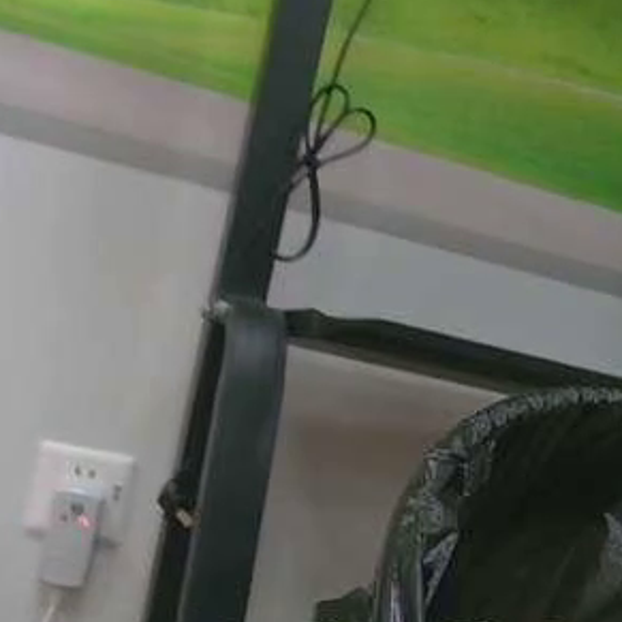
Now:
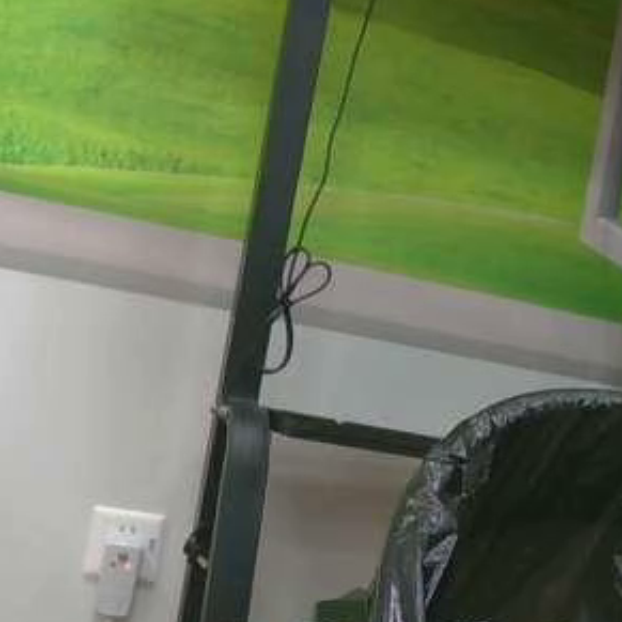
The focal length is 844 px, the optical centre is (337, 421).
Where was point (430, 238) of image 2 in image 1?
[489, 114]
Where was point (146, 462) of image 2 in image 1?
[112, 386]
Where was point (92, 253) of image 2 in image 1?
[48, 102]
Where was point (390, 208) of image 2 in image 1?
[440, 71]
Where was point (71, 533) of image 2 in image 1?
[10, 475]
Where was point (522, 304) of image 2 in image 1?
[598, 209]
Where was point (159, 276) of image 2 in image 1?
[136, 140]
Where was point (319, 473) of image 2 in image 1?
[335, 411]
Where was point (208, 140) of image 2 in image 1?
out of view
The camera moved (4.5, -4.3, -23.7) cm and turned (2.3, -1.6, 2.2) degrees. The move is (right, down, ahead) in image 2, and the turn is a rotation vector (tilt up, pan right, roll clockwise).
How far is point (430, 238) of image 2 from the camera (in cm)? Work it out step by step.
In image 1: (489, 114)
Lens distortion: small
With the camera's turn undone = (489, 114) rotated by (-2.3, 1.6, -2.2) degrees = (500, 144)
Parallax in y = 144 - 238 = -94 px
Pixels from centre = 144 - 421 = -277 px
Depth = (focal length * move down - pixels from centre * move ahead) / parallax = (844 * (-4.3) - (-277) * (-23.7)) / (-94) = (-3629.2 - 6564.9) / (-94) = -10194.1 / (-94) = 108.4 cm
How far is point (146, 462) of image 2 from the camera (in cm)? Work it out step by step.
In image 1: (112, 386)
Lens distortion: small
With the camera's turn undone = (112, 386) rotated by (-2.3, 1.6, -2.2) degrees = (137, 428)
Parallax in y = 428 - 462 = -34 px
Pixels from centre = 428 - 421 = 7 px
Depth = (focal length * move down - pixels from centre * move ahead) / parallax = (844 * (-4.3) - 7 * (-23.7)) / (-34) = (-3629.2 - (-165.9)) / (-34) = -3463.3 / (-34) = 101.9 cm
